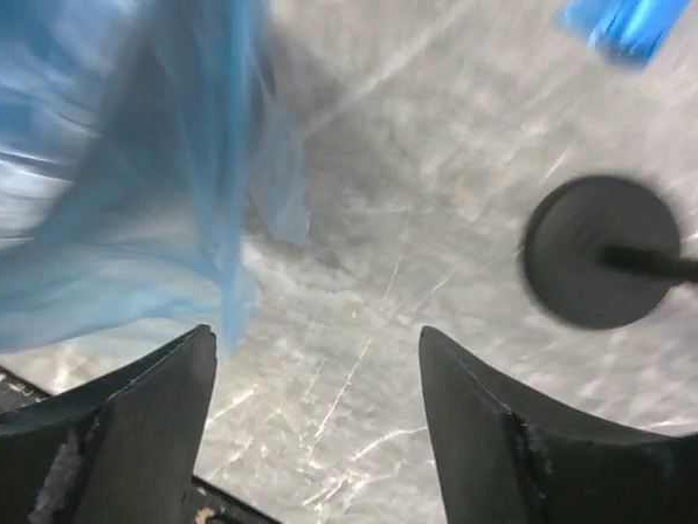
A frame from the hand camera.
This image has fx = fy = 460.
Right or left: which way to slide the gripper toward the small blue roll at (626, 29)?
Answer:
Right.
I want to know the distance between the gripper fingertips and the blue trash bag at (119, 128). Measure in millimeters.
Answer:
242 mm.
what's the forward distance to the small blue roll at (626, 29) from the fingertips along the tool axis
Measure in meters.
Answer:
0.221 m.
